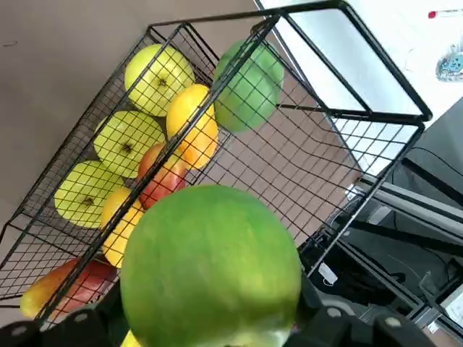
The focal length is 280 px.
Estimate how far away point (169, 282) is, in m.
0.098
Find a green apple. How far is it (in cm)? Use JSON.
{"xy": [88, 189], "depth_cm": 43.8}
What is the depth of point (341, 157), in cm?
66.9
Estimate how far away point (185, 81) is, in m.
0.431
